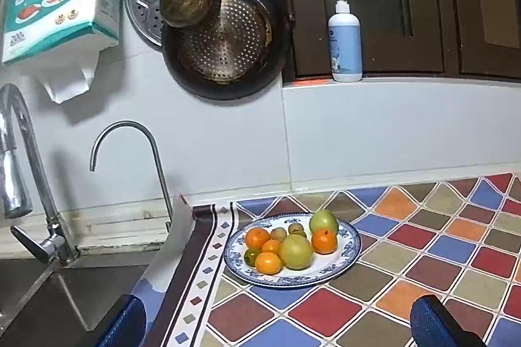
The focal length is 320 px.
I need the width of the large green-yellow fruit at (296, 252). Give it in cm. 4.8 centimetres.
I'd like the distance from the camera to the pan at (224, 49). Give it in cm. 49.0 centimetres.
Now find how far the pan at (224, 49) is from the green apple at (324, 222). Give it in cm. 33.3 centimetres.
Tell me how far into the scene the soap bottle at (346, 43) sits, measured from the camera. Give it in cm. 53.6 centimetres.
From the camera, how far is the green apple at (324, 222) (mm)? 518 millimetres.
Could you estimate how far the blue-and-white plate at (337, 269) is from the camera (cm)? 44.1 centimetres.
